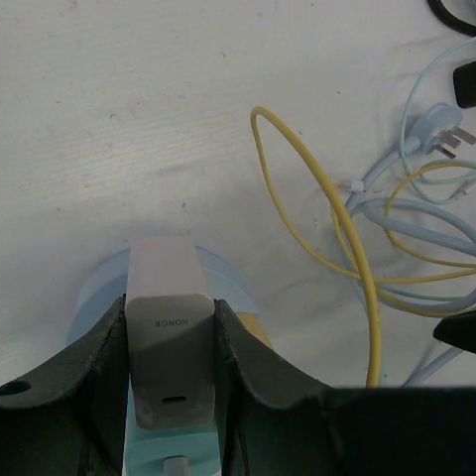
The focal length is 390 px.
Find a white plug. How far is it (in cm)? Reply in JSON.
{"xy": [170, 306], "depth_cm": 12.1}
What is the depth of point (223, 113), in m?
0.258
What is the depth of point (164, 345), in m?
0.126
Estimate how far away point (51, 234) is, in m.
0.228
